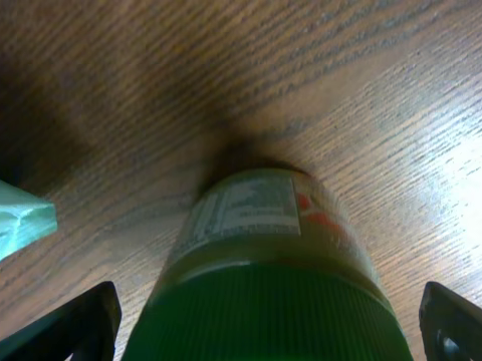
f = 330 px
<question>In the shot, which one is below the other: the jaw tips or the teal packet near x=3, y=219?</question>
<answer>The jaw tips appear below the teal packet near x=3, y=219 in the shot.</answer>
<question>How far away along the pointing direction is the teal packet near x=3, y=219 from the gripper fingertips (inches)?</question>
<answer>Something like 0.8 inches.</answer>
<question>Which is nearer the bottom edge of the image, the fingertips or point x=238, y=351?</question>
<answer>Point x=238, y=351 is closer to the bottom edge than the fingertips.</answer>
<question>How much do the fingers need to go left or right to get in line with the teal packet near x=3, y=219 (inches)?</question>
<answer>3.5 inches to the left, roughly.</answer>
